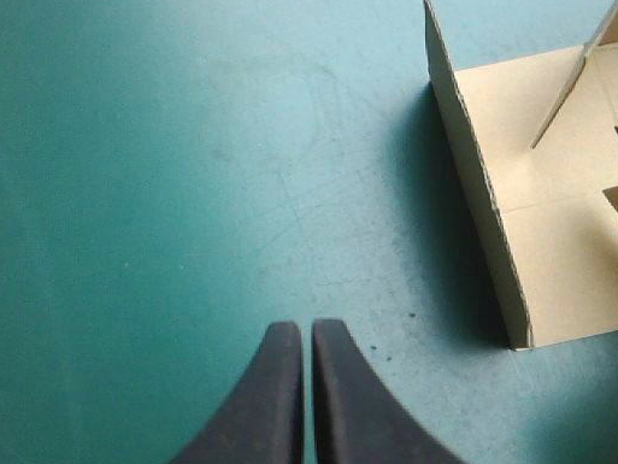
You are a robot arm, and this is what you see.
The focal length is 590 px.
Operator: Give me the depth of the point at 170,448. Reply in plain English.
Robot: The estimated depth of the point at 170,448 from the camera is 33.4 centimetres.
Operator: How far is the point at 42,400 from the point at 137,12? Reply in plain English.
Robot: The point at 42,400 and the point at 137,12 sit about 25.2 centimetres from each other.
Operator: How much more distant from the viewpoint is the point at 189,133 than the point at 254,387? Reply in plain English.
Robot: Subtracting the depth of the point at 254,387 from that of the point at 189,133 gives 28.7 centimetres.
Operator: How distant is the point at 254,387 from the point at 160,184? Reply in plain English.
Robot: Straight-line distance, the point at 160,184 to the point at 254,387: 29.6 centimetres.
